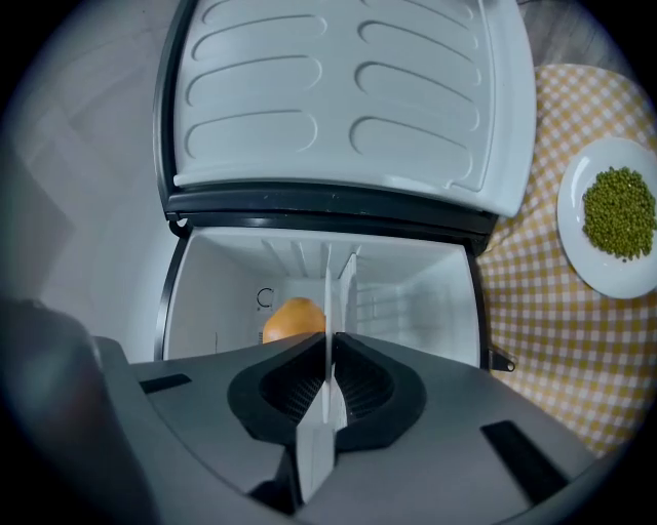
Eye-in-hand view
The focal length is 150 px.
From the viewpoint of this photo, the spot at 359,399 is 0.075 metres away.
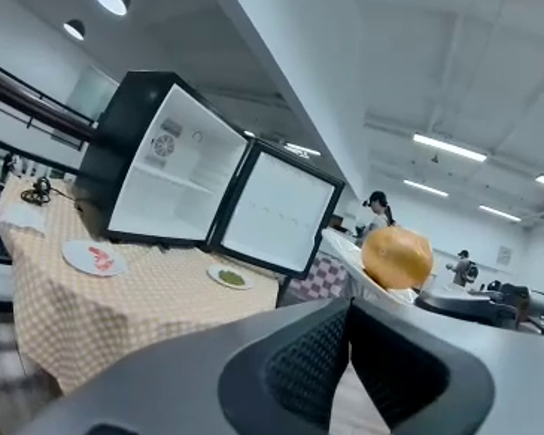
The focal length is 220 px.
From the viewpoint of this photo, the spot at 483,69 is 1.694 metres away.
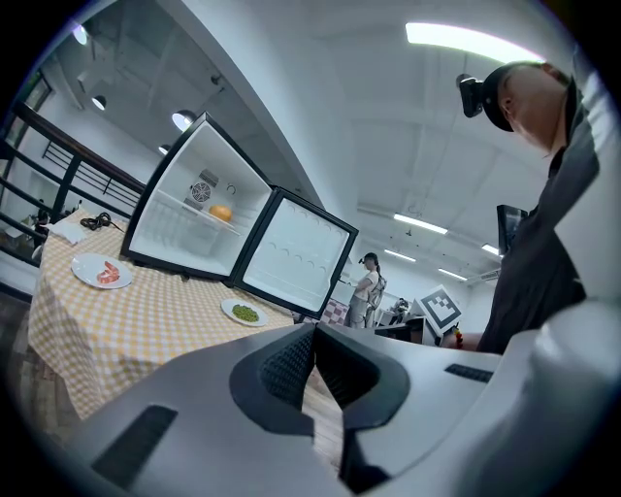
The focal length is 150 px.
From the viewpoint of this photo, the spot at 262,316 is 0.453 metres away.
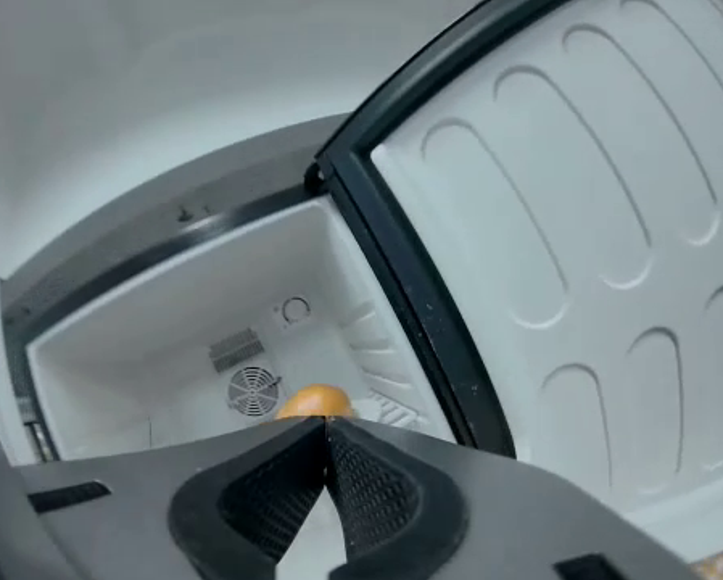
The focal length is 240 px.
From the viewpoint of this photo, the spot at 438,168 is 0.155 metres away.
